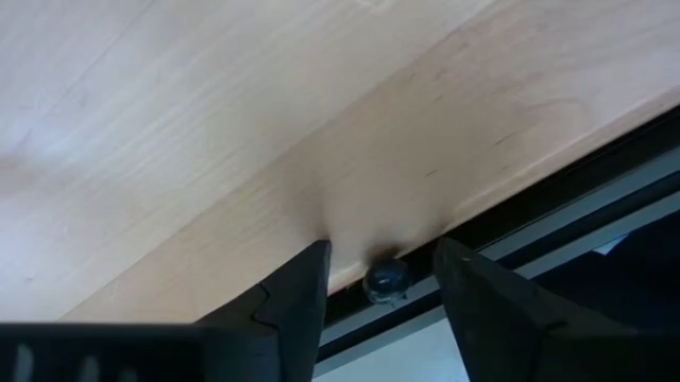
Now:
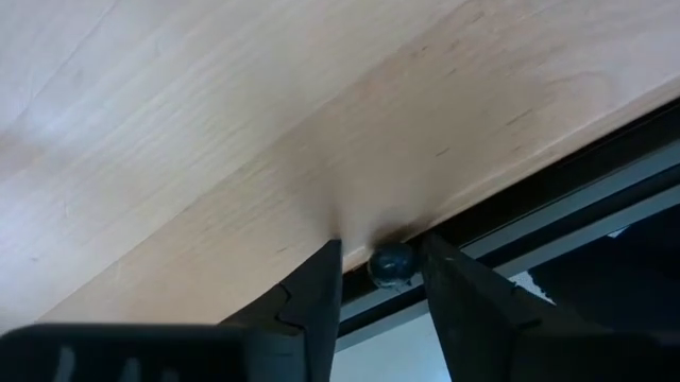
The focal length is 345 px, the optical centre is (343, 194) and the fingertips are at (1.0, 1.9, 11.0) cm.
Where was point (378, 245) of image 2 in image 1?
[374, 261]
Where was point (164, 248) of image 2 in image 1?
[160, 267]
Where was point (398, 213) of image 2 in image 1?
[393, 231]
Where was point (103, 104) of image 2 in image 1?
[105, 127]
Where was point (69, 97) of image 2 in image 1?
[72, 120]
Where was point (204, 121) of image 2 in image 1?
[203, 144]
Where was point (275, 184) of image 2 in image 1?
[271, 203]
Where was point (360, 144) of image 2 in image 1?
[355, 164]
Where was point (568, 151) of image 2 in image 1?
[551, 170]
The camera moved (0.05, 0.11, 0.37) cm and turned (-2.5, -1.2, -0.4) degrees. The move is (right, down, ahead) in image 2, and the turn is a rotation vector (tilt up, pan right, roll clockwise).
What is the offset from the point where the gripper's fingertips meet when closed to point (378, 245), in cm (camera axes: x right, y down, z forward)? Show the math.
Same point in image 1: (374, 261)
Lens distortion: small
Corrected for the turn = (374, 261) rotated by (2.5, 1.2, 0.4) degrees = (381, 246)
Disparity in x = 381 - 378 = 3 px, too small to triangulate
Depth by eye ≈ 11.1 cm
Right of the camera = (x - centre x) · depth / focal length = (378 - 343) · 11.1 / 345 = 1.1 cm
Down from the camera = (y - centre y) · depth / focal length = (245 - 194) · 11.1 / 345 = 1.6 cm
Offset = (right, down, depth) - fingertips = (1.1, 1.6, 11.1) - (1.0, 1.9, 11.0) = (0.1, -0.3, 0.1) cm
Between the fingers? yes
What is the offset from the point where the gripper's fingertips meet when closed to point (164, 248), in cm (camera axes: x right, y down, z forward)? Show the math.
Same point in image 1: (160, 267)
Lens distortion: small
Corrected for the turn = (160, 267) rotated by (2.5, 1.2, 0.4) degrees = (170, 249)
Disparity in x = 170 - 164 = 6 px, too small to triangulate
Depth by eye ≈ 11.7 cm
Right of the camera = (x - centre x) · depth / focal length = (164 - 343) · 11.7 / 345 = -6.1 cm
Down from the camera = (y - centre y) · depth / focal length = (248 - 194) · 11.7 / 345 = 1.8 cm
Offset = (right, down, depth) - fingertips = (-6.1, 1.8, 11.7) - (1.0, 1.9, 11.0) = (-7.1, -0.1, 0.7) cm
Between the fingers? no
